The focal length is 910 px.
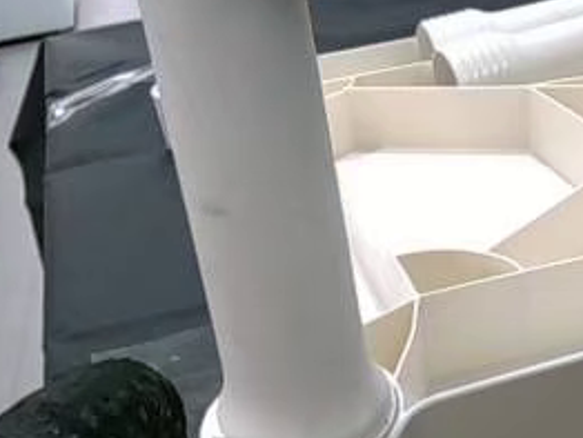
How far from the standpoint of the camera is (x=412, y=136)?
493 millimetres

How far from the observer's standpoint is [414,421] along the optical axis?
24.8 cm

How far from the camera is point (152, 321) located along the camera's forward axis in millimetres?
403

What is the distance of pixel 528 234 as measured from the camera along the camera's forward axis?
31.9 centimetres

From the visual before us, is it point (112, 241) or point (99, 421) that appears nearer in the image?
point (99, 421)

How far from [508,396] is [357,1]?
0.641 m

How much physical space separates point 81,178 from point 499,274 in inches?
13.24

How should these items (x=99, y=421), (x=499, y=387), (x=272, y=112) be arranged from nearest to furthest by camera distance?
(x=99, y=421), (x=272, y=112), (x=499, y=387)

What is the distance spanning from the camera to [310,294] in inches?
8.62

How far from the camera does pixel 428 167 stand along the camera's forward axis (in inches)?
18.60

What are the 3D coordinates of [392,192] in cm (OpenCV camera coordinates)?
(5.2, -1.3, 45.4)

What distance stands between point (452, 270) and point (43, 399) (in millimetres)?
229

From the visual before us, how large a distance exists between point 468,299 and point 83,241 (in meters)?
0.264

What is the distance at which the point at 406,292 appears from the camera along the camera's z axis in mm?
294

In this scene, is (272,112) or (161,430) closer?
(161,430)

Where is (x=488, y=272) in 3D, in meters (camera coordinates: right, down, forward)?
(0.066, 0.018, 0.298)

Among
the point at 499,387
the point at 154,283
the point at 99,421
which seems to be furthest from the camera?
the point at 154,283

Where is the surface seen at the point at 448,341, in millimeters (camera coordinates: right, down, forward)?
(51, 40, 286)

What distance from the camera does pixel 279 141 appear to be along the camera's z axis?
203 mm

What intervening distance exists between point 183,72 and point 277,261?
4.7cm

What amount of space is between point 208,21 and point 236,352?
0.272ft

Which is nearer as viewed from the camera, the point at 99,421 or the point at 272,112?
the point at 99,421

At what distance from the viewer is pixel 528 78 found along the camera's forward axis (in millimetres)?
485
